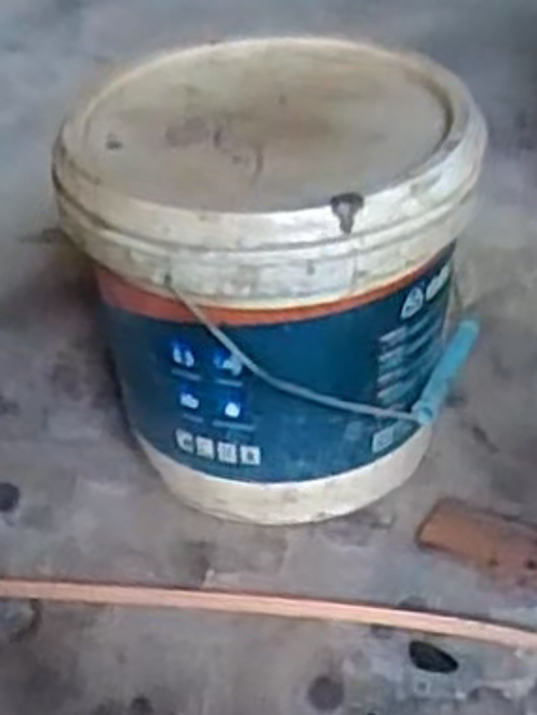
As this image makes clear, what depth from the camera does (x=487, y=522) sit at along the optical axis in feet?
2.129

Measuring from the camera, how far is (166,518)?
670 millimetres

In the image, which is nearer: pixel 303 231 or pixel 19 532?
pixel 303 231

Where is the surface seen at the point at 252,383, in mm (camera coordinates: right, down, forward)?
(-8, 13, 593)

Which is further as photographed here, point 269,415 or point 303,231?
point 269,415

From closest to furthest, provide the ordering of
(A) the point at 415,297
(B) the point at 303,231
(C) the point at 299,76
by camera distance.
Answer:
(B) the point at 303,231, (A) the point at 415,297, (C) the point at 299,76

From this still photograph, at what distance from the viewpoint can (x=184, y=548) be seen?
0.653 m

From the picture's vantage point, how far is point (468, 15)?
45.19 inches

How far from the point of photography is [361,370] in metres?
0.607

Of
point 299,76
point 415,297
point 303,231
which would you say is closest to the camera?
point 303,231

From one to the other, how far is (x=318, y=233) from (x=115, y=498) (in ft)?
0.749

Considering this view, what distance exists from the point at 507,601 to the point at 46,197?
490 millimetres

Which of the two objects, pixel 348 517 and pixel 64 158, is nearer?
pixel 64 158

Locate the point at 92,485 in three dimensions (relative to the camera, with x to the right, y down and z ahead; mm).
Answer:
(-100, 73, 694)

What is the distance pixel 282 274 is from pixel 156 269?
2.30 inches

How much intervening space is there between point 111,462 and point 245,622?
5.79 inches

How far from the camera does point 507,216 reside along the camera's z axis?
0.889 m

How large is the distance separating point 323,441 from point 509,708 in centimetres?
15.5

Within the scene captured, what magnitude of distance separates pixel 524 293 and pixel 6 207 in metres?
0.397

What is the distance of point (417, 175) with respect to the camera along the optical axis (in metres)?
0.547

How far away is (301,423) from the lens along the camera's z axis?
1.981ft

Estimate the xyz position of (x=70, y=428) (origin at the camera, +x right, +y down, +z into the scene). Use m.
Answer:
(-0.119, 0.043, 0.734)

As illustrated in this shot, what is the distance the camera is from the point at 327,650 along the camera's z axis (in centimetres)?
58.9
